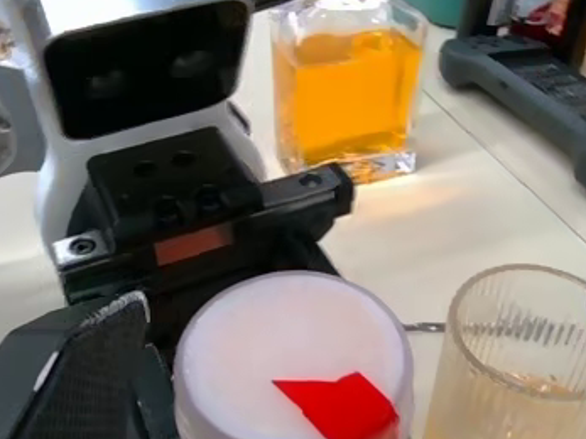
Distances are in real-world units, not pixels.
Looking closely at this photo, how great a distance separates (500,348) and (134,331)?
0.212 meters

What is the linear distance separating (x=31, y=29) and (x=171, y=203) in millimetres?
48

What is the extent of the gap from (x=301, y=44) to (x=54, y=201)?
27.2 cm

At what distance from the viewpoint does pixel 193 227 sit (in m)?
0.149

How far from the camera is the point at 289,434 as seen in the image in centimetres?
8.2

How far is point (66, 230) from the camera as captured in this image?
6.60 inches

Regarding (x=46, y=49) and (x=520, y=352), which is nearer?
(x=46, y=49)

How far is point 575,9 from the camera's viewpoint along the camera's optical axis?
0.556m

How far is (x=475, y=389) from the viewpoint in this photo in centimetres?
23.7

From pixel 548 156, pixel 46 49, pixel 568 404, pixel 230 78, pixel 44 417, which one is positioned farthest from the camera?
pixel 548 156

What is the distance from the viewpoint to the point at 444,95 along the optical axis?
0.569 metres

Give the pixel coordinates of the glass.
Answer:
[515, 395]

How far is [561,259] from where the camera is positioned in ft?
1.349

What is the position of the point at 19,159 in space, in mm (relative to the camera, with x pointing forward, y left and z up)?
(240, 98, 21)

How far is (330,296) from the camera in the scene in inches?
3.99

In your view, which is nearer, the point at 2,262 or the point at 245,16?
the point at 245,16

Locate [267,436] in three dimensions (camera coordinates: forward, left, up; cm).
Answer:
(8.1, 0.3, -2.7)

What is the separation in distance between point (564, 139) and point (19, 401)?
1.540 ft
